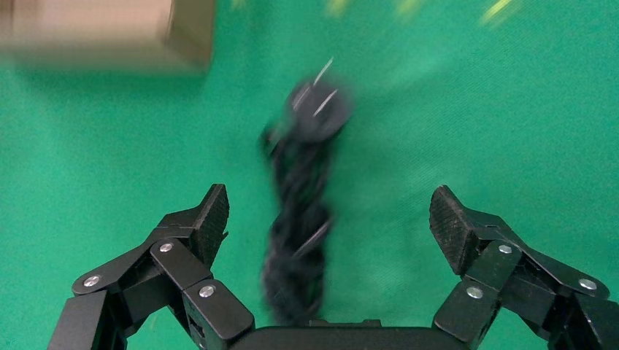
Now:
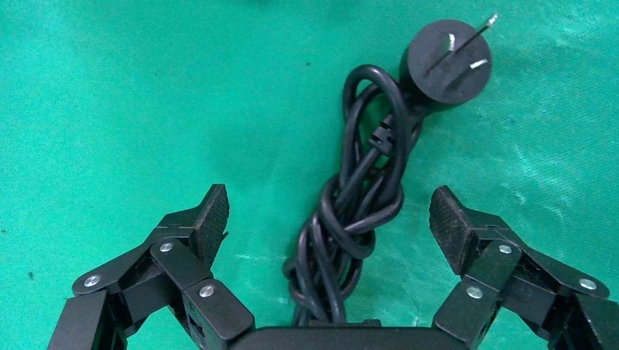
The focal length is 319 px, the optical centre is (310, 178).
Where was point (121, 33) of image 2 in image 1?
[108, 105]
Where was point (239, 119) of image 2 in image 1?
[207, 151]
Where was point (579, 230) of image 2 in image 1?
[511, 179]
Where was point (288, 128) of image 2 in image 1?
[247, 149]
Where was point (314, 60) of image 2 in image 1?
[255, 89]
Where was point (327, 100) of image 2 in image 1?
[272, 119]
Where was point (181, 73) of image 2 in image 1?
[157, 125]
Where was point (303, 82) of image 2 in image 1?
[251, 109]
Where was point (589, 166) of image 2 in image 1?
[502, 121]
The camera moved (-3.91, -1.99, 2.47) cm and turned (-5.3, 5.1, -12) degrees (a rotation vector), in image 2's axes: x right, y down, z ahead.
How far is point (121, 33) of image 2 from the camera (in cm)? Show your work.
Same point in image 1: (108, 105)
Lens distortion: small
Corrected for the turn = (108, 105) rotated by (5.3, -5.1, 12) degrees = (83, 20)
Disparity in x = 83 - 121 = -38 px
Pixels from centre = 83 - 310 = -227 px
Depth = (focal length * move right - pixels from centre * move ahead) / disparity = (319 * (-3.91) - (-227) * 2.47) / (-38) = (-1247.29 - (-560.69)) / (-38) = -686.6 / (-38) = 18.1 cm
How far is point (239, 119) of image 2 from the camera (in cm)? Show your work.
Same point in image 1: (207, 151)
Lens distortion: small
Corrected for the turn = (207, 151) rotated by (5.3, -5.1, 12) degrees = (184, 95)
Disparity in x = 184 - 239 = -55 px
Pixels from centre = 184 - 310 = -126 px
Depth = (focal length * move right - pixels from centre * move ahead) / disparity = (319 * (-3.91) - (-126) * 2.47) / (-55) = (-1247.29 - (-311.22)) / (-55) = -936.07 / (-55) = 17.0 cm
